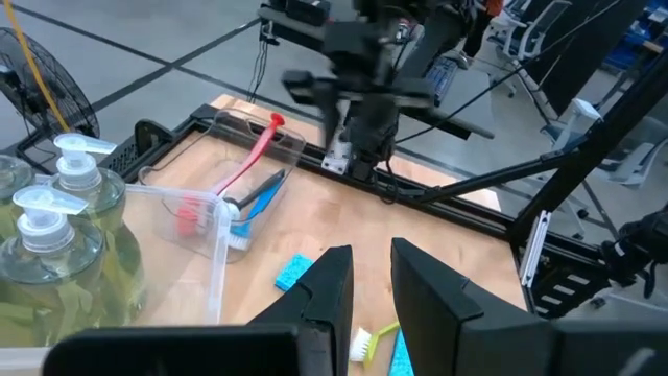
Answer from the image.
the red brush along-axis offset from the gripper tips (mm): 276
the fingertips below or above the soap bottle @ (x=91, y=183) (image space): below
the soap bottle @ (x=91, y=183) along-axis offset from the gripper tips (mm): 166
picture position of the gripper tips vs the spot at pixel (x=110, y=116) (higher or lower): lower
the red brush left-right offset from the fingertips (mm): 193 to the left
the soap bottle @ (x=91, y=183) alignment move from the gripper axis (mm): 215 to the left, 33 down
